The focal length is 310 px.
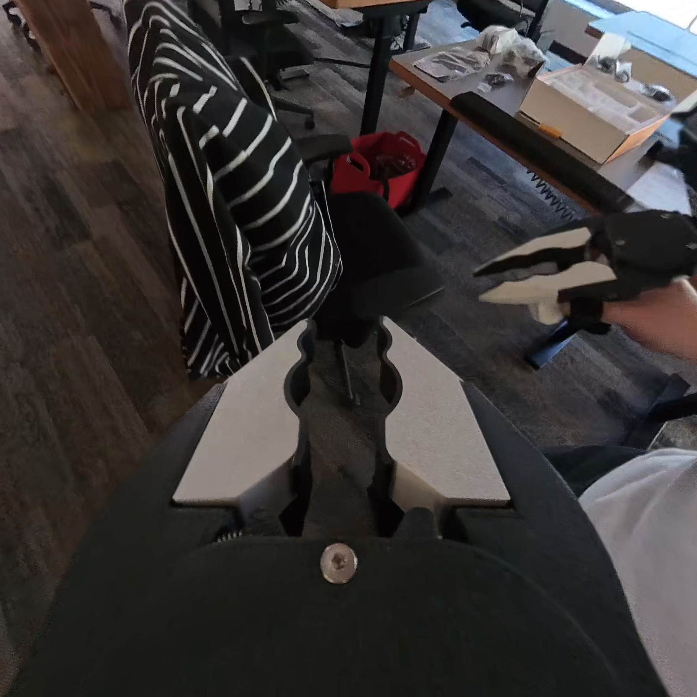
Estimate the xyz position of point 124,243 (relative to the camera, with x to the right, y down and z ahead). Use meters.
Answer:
(-1.046, -0.493, 1.441)

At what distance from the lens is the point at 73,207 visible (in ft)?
4.930

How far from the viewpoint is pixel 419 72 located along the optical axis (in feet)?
3.435

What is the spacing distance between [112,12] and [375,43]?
8.304 feet

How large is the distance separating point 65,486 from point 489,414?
1378 mm

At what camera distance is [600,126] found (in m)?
0.881

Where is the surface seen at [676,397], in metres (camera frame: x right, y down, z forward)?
(1.479, 0.221, 1.384)

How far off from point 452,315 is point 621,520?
128.8cm

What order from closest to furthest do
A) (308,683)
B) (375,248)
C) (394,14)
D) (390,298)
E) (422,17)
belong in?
(308,683) → (390,298) → (375,248) → (394,14) → (422,17)

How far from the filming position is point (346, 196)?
106.0cm

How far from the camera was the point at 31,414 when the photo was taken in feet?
3.516

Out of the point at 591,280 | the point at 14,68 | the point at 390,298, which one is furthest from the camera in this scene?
the point at 14,68

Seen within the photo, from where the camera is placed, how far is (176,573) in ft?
0.161

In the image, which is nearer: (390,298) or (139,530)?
(139,530)

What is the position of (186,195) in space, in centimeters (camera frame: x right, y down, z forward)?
(-18.6, -17.6, 35.5)

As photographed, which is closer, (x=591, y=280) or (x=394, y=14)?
(x=591, y=280)

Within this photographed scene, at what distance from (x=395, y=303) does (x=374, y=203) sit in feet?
1.783

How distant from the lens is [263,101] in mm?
517

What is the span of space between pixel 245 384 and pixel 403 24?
13.172ft

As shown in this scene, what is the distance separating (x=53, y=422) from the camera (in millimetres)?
1067

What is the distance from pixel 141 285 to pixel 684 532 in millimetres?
1654

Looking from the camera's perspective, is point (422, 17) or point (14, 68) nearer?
point (14, 68)

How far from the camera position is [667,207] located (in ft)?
2.778
